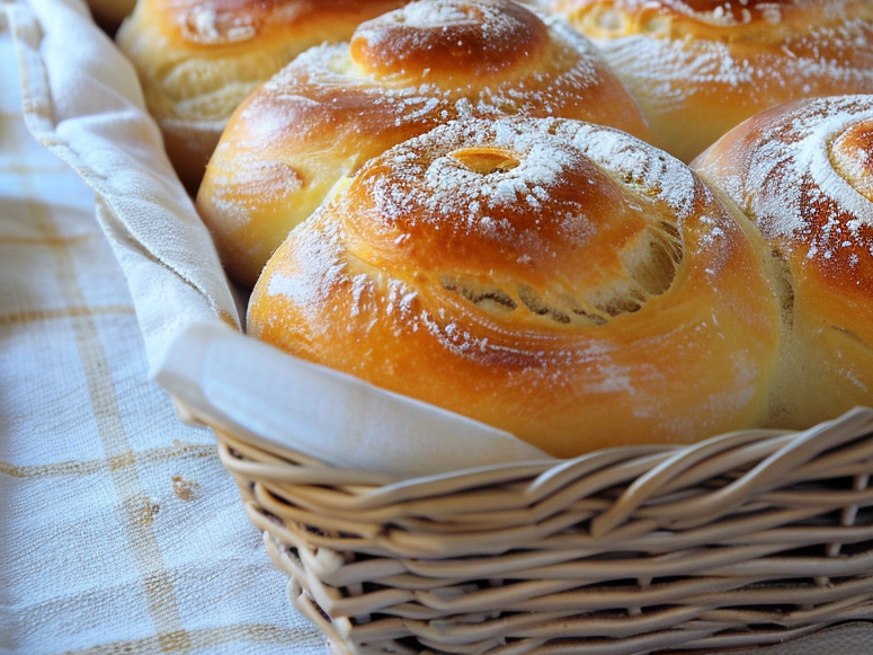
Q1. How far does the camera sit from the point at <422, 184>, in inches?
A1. 17.6 in

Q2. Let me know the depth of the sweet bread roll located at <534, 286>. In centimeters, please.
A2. 43.2 cm

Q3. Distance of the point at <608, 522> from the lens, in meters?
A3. 0.403 m

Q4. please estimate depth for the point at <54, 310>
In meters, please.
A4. 0.529 m

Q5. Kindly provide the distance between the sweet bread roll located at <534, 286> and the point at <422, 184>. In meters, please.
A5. 0.033 m

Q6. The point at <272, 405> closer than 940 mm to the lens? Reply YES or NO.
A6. YES

